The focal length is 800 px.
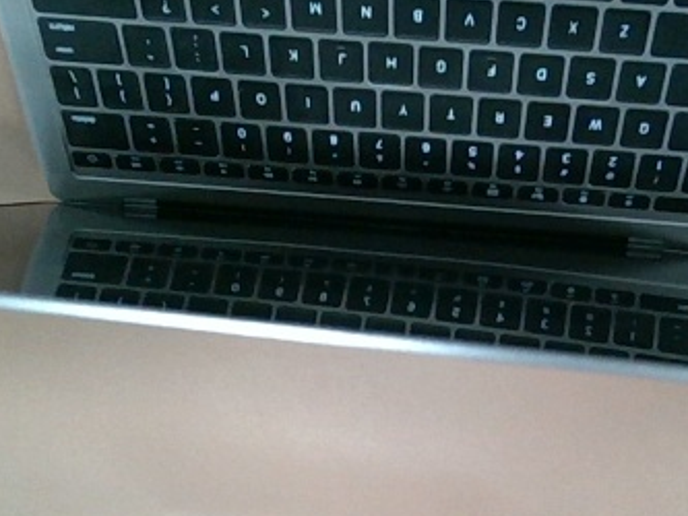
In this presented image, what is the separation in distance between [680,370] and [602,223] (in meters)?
0.09

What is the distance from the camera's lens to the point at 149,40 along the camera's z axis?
1.058ft

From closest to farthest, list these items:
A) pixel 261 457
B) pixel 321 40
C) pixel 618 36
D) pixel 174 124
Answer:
pixel 618 36
pixel 321 40
pixel 174 124
pixel 261 457

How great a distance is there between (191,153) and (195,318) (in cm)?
8.4

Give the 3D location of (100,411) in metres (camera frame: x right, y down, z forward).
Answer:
(-0.132, 0.085, 0.453)

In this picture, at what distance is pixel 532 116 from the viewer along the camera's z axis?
309 millimetres

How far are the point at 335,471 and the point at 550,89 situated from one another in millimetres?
250

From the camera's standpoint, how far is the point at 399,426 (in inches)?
16.57

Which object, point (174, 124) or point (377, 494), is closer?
point (174, 124)

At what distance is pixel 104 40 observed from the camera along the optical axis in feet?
1.07

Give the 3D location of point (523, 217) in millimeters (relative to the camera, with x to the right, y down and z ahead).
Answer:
(76, -17, 333)

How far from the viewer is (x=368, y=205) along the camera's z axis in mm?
344

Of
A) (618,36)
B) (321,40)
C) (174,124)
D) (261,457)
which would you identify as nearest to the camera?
(618,36)

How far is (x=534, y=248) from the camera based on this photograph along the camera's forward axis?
1.126ft

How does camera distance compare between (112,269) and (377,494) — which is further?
(377,494)

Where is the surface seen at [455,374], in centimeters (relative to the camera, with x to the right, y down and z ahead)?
(5.6, 5.9, 39.5)

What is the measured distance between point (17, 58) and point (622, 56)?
0.23 m

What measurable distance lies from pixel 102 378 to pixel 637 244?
28.3 cm

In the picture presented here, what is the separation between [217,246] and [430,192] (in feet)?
0.30

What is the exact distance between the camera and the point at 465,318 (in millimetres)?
299

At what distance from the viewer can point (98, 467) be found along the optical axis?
480 mm

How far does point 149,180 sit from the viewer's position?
35.7cm

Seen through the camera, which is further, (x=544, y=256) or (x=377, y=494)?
(x=377, y=494)
